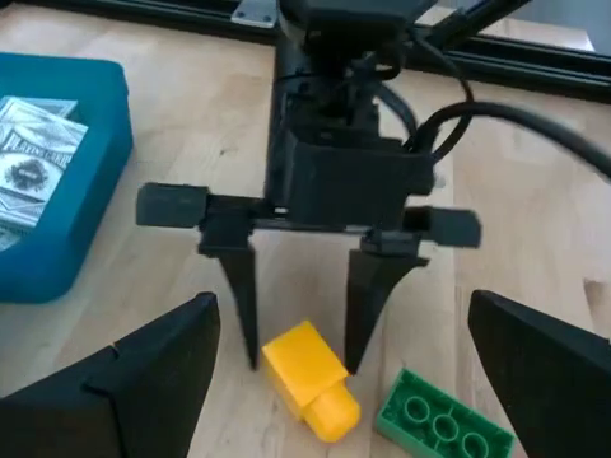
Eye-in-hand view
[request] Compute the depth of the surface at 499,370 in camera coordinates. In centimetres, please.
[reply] 9.2 centimetres from the camera.
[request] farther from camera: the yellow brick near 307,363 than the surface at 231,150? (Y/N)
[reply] N
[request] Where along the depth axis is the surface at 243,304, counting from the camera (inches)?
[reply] About 8.6 inches from the camera.
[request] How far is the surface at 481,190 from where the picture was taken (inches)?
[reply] Its depth is about 13.9 inches.
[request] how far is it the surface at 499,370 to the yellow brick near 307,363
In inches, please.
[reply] The distance is about 5.5 inches.
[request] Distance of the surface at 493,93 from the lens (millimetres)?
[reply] It's about 450 millimetres away.
